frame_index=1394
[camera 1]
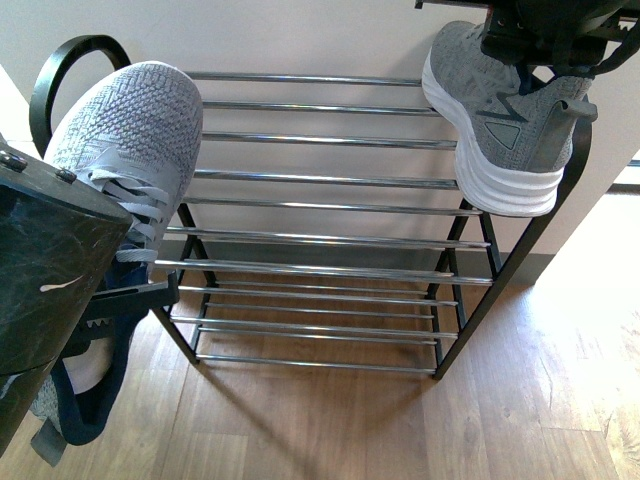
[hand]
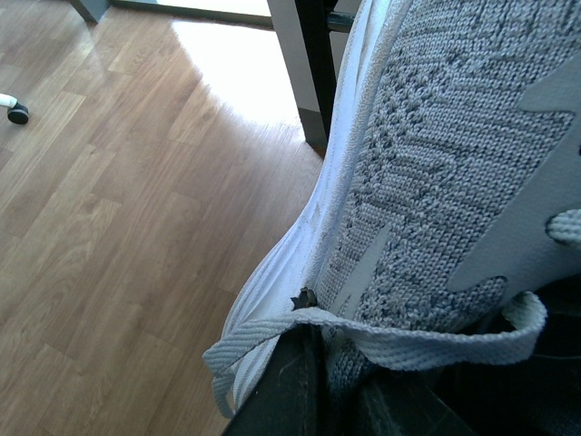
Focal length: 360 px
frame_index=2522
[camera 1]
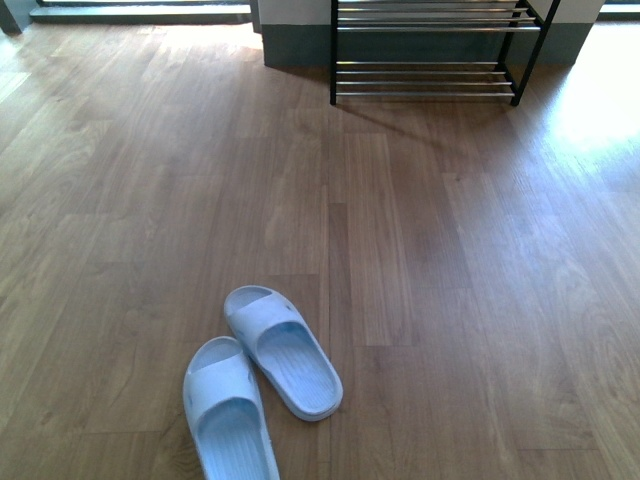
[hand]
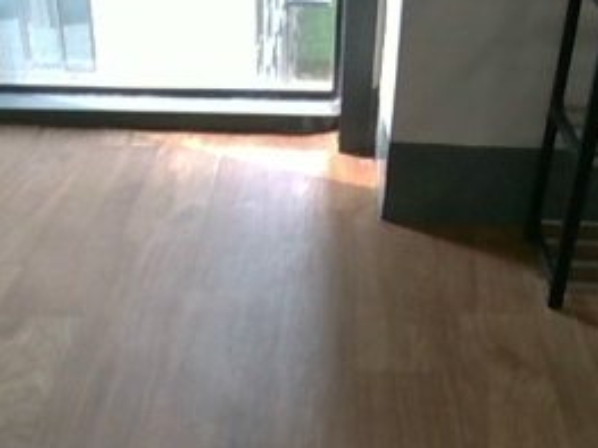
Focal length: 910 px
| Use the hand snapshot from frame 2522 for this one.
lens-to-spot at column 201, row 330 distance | 1069 millimetres |
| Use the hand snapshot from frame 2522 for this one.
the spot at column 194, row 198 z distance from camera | 1409 millimetres |
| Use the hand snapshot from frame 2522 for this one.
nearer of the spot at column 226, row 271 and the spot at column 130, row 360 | The spot at column 130, row 360 |
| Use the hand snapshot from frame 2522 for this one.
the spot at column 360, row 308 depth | 1129 millimetres |
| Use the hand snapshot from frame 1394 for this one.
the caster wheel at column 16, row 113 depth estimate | 993 millimetres |
